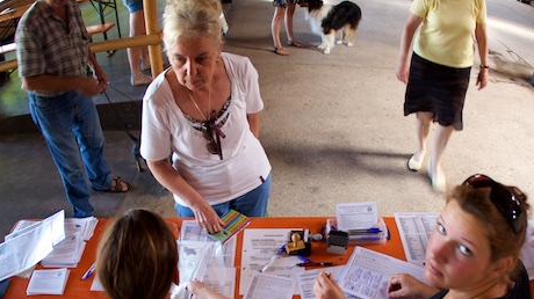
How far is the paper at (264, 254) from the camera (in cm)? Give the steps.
Endpoints: (243, 230), (243, 295)
Real size ≈ 28.1 cm
Size in pixels = 295 - 230 = 65 px
Focal length ≈ 540 px
Distance from the camera = focal length × real size / size in pixels = 540 × 28.1 / 65 = 233.4 cm
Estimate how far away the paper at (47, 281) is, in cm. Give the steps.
Endpoints: (28, 282), (67, 281)
Real size ≈ 15.4 cm
Size in pixels = √((67 - 28)² + (282 - 281)²) = 39 px
Distance from the camera = focal length × real size / size in pixels = 540 × 15.4 / 39 = 213.2 cm
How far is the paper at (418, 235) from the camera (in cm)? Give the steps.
Endpoints: (417, 212), (417, 264)
Real size ≈ 23.7 cm
Size in pixels = 264 - 212 = 52 px
Distance from the camera = focal length × real size / size in pixels = 540 × 23.7 / 52 = 246.1 cm
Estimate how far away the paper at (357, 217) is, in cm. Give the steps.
Endpoints: (335, 217), (378, 217)
Real size ≈ 19.7 cm
Size in pixels = 378 - 335 = 43 px
Distance from the camera = focal length × real size / size in pixels = 540 × 19.7 / 43 = 247.4 cm
